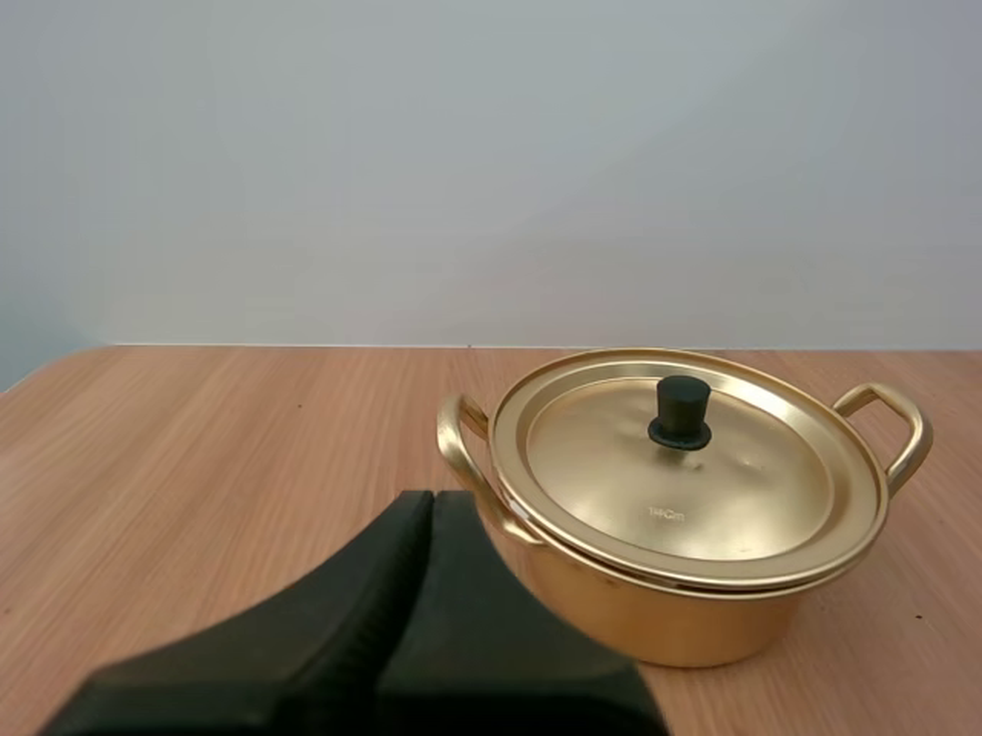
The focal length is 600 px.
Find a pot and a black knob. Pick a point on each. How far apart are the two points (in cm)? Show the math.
Pot: pixel (669, 497), depth: about 23.6 cm
Black knob: pixel (680, 428), depth: about 25.8 cm
Offset in the image plane: about 2.7 cm
Depth offset = 25.8 - 23.6 = 2.2 cm
Distance = sqrt(offset in the image plane^2 + depth offset^2) = sqrt(2.7^2 + 2.2^2) = 3.5 cm
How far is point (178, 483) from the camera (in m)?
0.34
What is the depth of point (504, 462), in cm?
25.4
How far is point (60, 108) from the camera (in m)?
0.41
